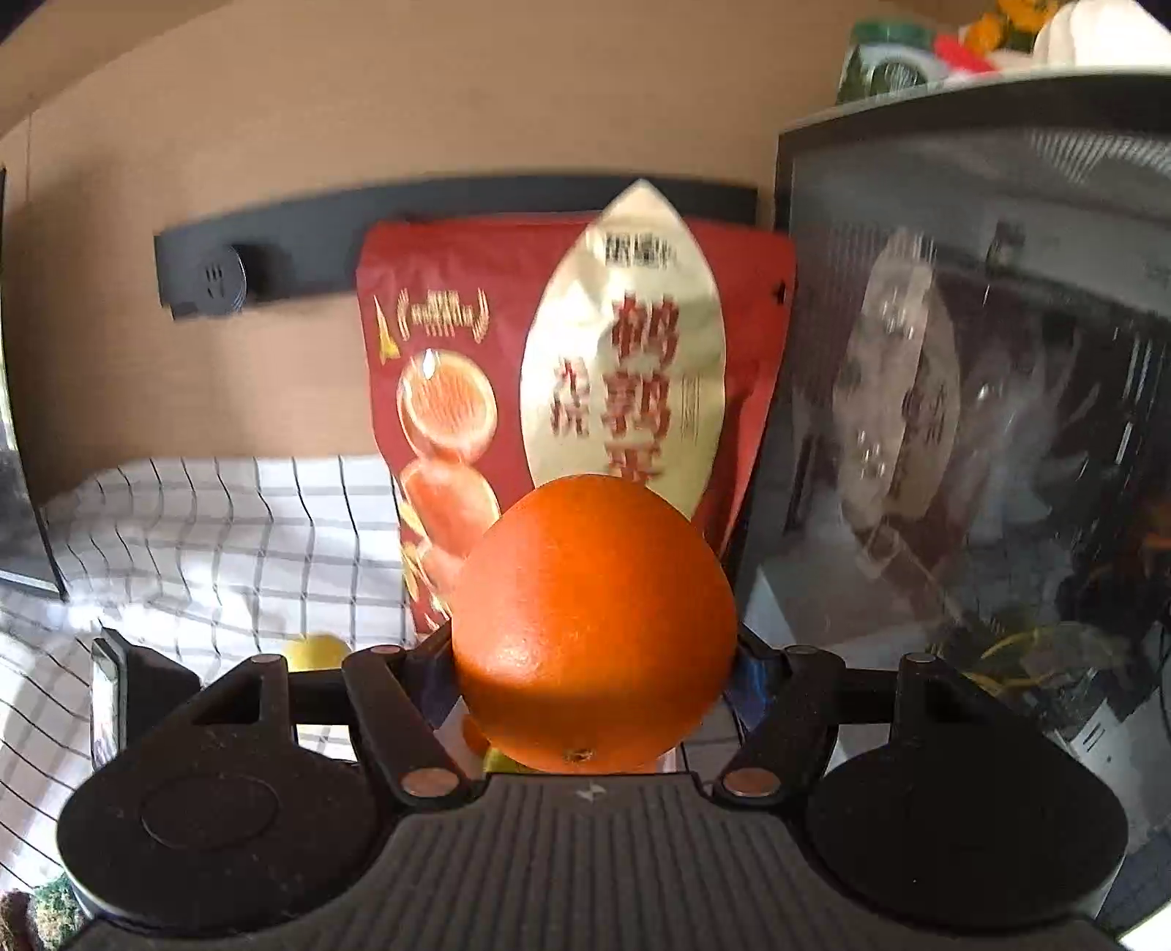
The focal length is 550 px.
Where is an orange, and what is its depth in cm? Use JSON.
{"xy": [595, 609], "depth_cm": 9.5}
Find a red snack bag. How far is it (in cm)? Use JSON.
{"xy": [530, 351], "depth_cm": 30.5}
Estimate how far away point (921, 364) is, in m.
0.194
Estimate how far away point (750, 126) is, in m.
0.316
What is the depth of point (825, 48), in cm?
28.2
